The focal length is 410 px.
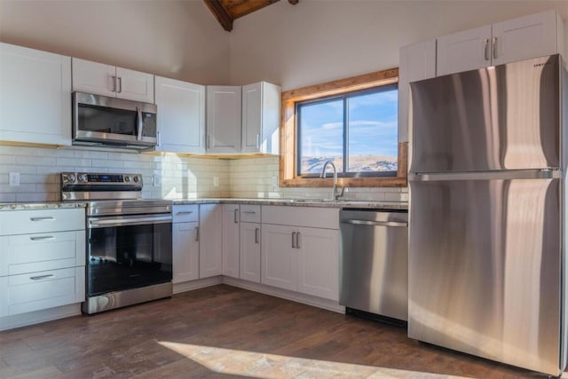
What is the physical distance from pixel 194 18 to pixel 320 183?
2.38 meters

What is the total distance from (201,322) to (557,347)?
2.20 m

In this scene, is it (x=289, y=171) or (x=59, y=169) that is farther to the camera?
(x=289, y=171)

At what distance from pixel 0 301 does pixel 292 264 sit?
2114 mm

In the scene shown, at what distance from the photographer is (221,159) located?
4914 mm

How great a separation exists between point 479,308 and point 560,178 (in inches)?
32.2

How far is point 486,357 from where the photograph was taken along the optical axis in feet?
7.60

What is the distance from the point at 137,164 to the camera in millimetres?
4086

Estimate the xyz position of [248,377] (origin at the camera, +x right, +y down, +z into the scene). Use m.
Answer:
(-0.18, 0.98, 2.16)

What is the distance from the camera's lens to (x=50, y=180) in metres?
3.49

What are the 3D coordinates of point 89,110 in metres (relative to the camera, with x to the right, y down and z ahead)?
(-1.60, -0.65, 3.40)

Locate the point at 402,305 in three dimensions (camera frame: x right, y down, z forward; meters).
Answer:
(0.81, 0.79, 2.83)

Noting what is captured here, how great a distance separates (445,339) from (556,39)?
1.91 metres

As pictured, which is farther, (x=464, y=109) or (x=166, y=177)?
(x=166, y=177)

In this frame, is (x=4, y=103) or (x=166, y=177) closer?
(x=4, y=103)

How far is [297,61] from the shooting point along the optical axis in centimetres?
430

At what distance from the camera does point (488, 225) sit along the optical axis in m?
2.29

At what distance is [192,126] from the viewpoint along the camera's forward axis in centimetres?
423

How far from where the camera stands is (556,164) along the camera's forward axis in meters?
2.08

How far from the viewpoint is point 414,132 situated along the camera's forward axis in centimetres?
261

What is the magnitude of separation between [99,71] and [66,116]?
1.62ft

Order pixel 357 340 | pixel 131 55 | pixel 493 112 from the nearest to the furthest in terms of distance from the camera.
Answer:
pixel 493 112 → pixel 357 340 → pixel 131 55

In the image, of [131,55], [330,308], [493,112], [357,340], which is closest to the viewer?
[493,112]
